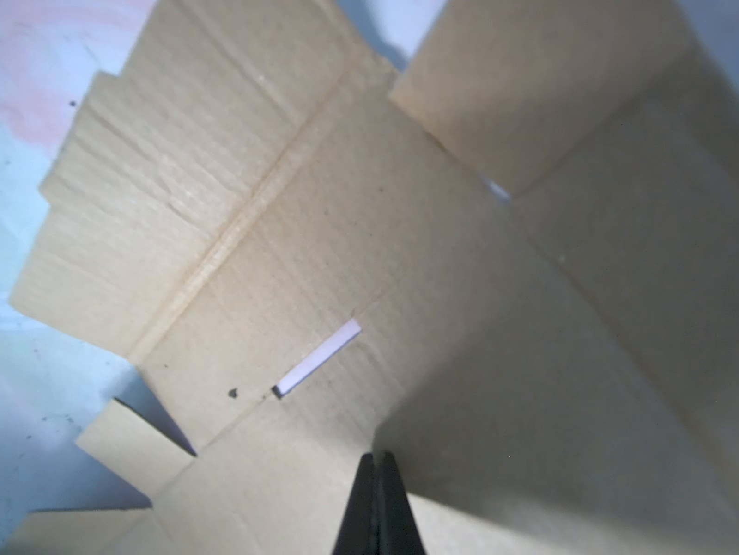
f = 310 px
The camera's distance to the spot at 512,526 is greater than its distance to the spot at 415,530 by 2.3 centimetres.
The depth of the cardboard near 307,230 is 9.1 centimetres.
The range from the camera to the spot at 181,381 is 12.0 centimetres.
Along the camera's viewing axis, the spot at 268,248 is 9.6 centimetres out.
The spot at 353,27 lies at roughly 7.9 centimetres from the camera.
